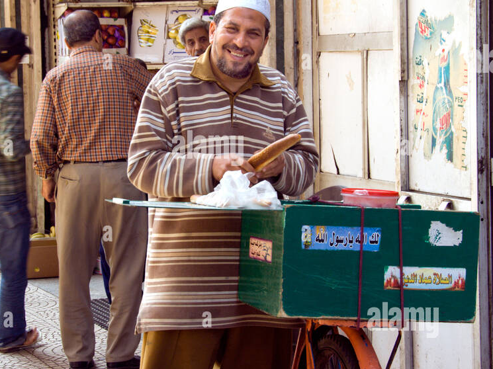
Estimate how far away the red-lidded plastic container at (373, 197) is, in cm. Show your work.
Edge pixels: (341, 196), (398, 198)
Real size ~ 17.0 cm
Size in pixels = sqrt((398 - 341)**2 + (198 - 196)**2) = 57 px
Focal length ~ 1000 px
Distance = focal length * real size / size in pixels = 1000 * 17.0 / 57 = 298.2 cm
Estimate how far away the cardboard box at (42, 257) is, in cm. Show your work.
Edge pixels: (42, 237), (42, 278)
Real size ~ 33.1 cm
Size in pixels = 278 - 237 = 41 px
Distance = focal length * real size / size in pixels = 1000 * 33.1 / 41 = 807.3 cm
